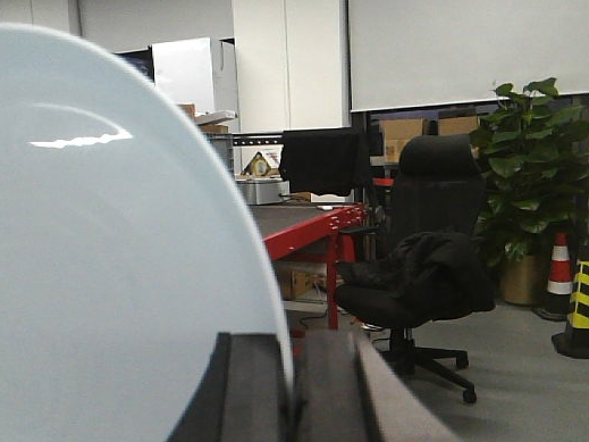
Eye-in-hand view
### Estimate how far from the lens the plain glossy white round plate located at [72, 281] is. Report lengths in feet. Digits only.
0.5

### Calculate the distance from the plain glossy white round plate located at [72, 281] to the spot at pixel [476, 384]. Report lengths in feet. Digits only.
8.1

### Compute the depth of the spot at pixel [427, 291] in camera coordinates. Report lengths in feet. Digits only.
7.0

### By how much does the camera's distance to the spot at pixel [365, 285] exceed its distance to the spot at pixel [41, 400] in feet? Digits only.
7.4

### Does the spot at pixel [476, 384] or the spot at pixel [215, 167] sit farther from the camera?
spot at pixel [476, 384]

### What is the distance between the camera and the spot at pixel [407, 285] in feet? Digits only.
7.1

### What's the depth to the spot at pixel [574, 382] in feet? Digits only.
7.6

